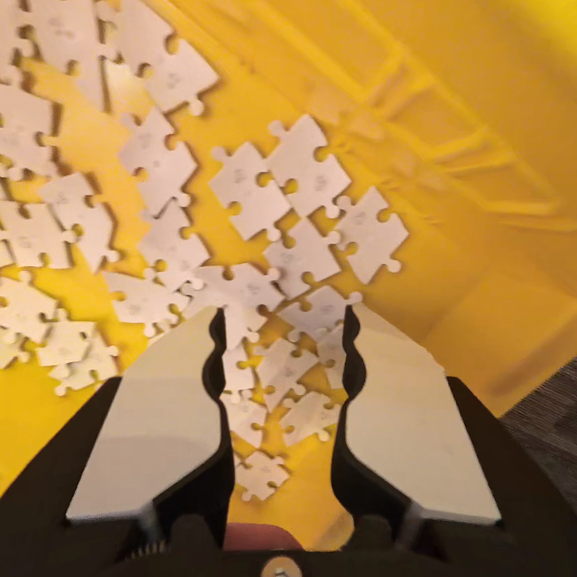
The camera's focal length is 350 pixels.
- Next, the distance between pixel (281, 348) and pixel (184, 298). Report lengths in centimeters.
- 5.2 cm.
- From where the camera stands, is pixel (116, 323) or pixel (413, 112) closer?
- Pixel (413, 112).
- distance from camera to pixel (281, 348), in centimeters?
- 17.0 cm.
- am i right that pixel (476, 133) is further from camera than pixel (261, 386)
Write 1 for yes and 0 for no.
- 0
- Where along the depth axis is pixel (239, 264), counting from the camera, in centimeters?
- 16.0 cm.
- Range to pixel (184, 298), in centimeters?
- 16.5 cm.
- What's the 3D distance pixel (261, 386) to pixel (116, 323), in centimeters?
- 7.9 cm.
